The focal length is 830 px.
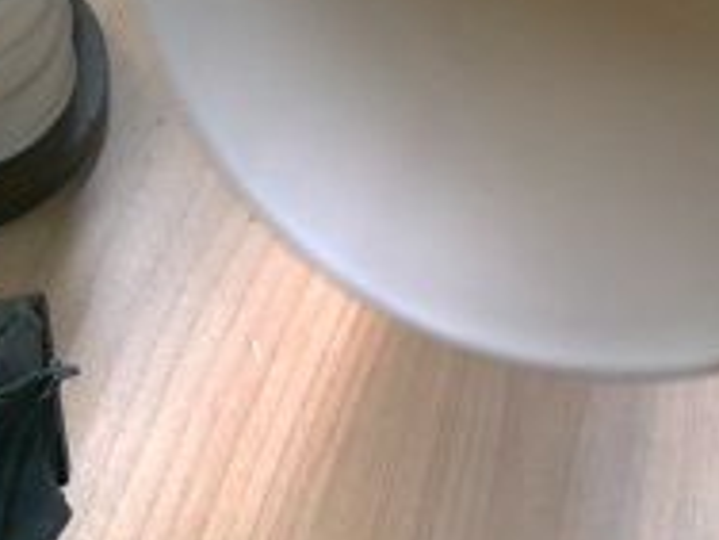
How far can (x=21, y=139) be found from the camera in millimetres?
215

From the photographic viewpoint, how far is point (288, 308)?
225 mm

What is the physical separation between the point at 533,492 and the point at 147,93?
15.9cm

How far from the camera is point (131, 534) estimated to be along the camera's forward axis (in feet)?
0.614

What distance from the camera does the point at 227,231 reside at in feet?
0.767

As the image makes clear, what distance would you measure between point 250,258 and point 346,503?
7.2 centimetres

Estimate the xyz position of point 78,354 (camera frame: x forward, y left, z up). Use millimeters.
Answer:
(206, 69, -21)

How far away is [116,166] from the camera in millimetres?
237

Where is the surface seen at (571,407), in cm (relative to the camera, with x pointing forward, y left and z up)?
(22.8, -5.9, -3.8)

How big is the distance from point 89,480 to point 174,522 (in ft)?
0.071

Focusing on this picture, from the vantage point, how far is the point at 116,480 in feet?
0.631

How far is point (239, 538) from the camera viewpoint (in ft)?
0.628

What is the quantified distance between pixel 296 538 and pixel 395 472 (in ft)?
0.099

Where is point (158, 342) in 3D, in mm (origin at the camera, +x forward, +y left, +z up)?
(212, 51, -19)

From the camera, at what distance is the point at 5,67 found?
194 millimetres

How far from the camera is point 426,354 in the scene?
8.95 inches
